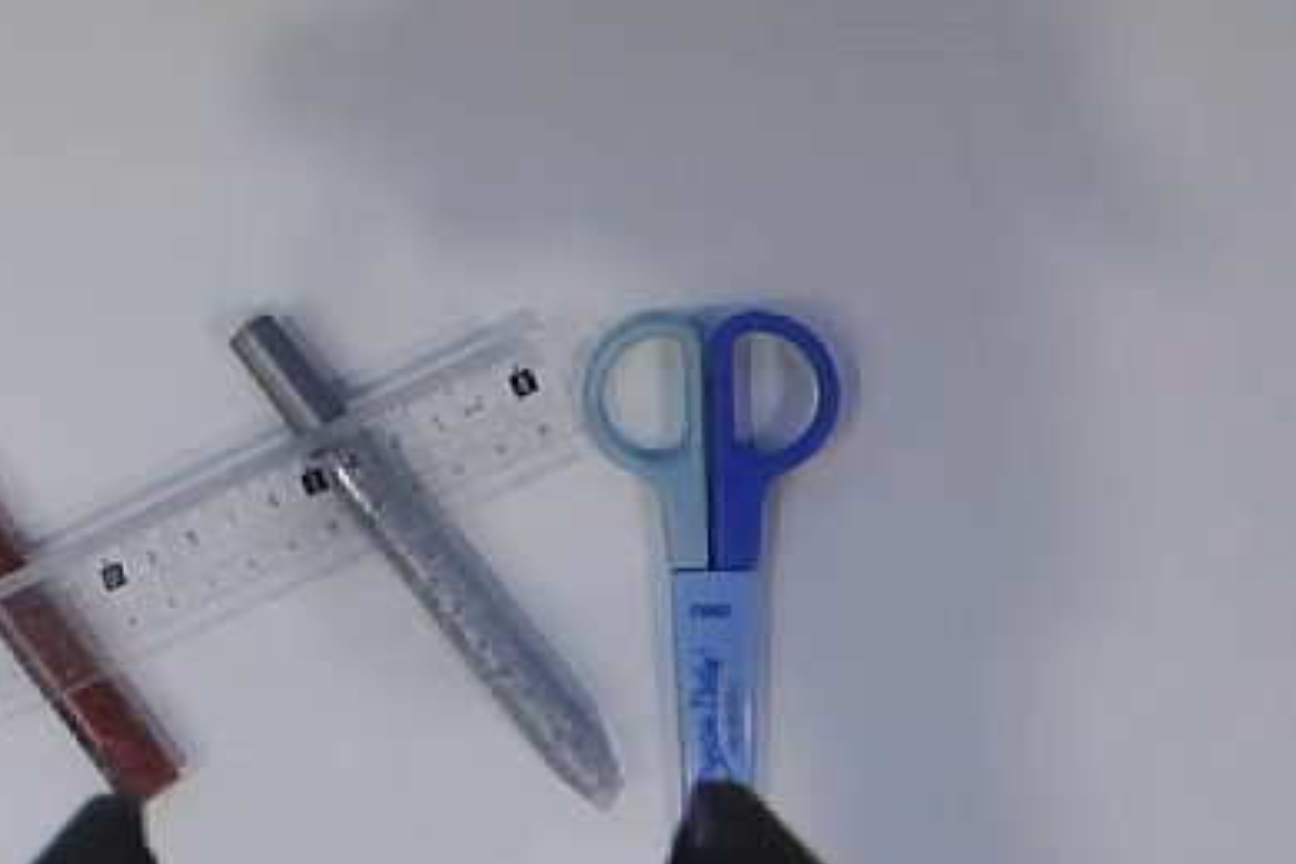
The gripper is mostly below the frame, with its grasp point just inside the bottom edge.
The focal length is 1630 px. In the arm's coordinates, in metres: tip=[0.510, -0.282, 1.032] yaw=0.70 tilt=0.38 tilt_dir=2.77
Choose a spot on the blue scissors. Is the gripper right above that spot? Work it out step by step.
Blue scissors: pixel (712, 480)
Going straight down, the gripper lands at: (583, 502)
Gap right in the image ~ 0.028 m
Gap up in the image ~ 0.007 m
Image right, in the arm's axes = (cos(yaw), sin(yaw)) = (cos(0.70), sin(0.70)) = (0.765, 0.644)
Image up, in the arm's axes = (-sin(yaw), cos(yaw)) = (-0.644, 0.765)
Move = gap right * image right + gap up * image up = 0.028 * (0.765, 0.644) + 0.007 * (-0.644, 0.765) = (0.017, 0.023) m
Goal = tip + move = (0.510, -0.282) + (0.017, 0.023) = (0.527, -0.259) m
Distance to move = sqrt(0.017**2 + 0.023**2) = 0.029 m
Lined up (within 0.02 m)? 0.029 >= 0.02, so no
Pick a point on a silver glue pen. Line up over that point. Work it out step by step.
Silver glue pen: pixel (417, 536)
Going straight down, the gripper lands at: (583, 502)
Gap right in the image ~ -0.035 m
Gap up in the image ~ -0.006 m
Image right, in the arm's axes = (cos(yaw), sin(yaw)) = (cos(0.70), sin(0.70)) = (0.765, 0.644)
Image up, in the arm's axes = (-sin(yaw), cos(yaw)) = (-0.644, 0.765)
Move = gap right * image right + gap up * image up = -0.035 * (0.765, 0.644) + (-0.006) * (-0.644, 0.765) = (-0.023, -0.027) m
Goal = tip + move = (0.510, -0.282) + (-0.023, -0.027) = (0.487, -0.309) m
Distance to move = sqrt((-0.023)**2 + (-0.027)**2) = 0.035 m
Lined up before the move (within 0.02 m)? 0.035 >= 0.02, so no
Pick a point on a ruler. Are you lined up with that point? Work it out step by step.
Ruler: pixel (254, 523)
Going straight down, the gripper lands at: (583, 502)
Gap right in the image ~ -0.071 m
Gap up in the image ~ -0.003 m
Image right, in the arm's axes = (cos(yaw), sin(yaw)) = (cos(0.70), sin(0.70)) = (0.765, 0.644)
Image up, in the arm's axes = (-sin(yaw), cos(yaw)) = (-0.644, 0.765)
Move = gap right * image right + gap up * image up = -0.071 * (0.765, 0.644) + (-0.003) * (-0.644, 0.765) = (-0.052, -0.048) m
Goal = tip + move = (0.510, -0.282) + (-0.052, -0.048) = (0.458, -0.330) m
Distance to move = sqrt((-0.052)**2 + (-0.048)**2) = 0.071 m
Lined up (within 0.02 m)? 0.071 >= 0.02, so no
